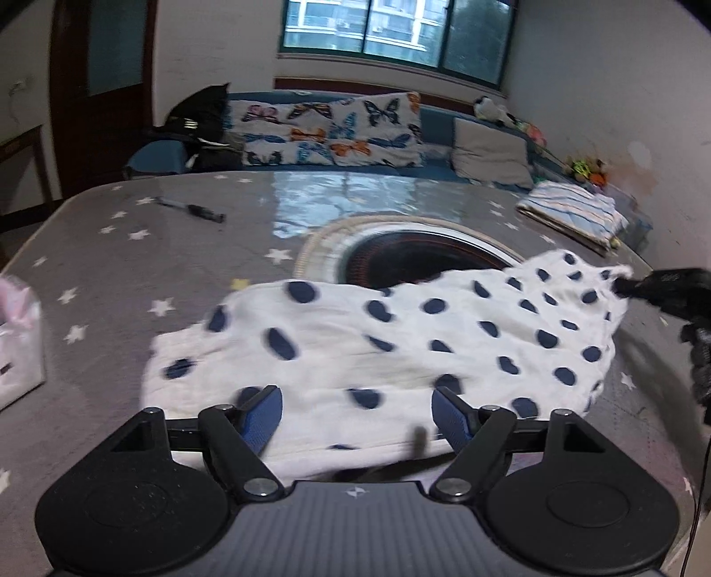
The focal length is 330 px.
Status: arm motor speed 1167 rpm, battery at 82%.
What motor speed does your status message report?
1167 rpm
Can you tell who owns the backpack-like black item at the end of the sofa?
No, I can't tell from the photo who owns it.
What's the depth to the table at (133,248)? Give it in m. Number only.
0.310
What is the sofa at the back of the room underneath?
The sofa is beneath a window.
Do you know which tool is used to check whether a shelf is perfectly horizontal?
A spirit level
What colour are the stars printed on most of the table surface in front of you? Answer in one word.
White
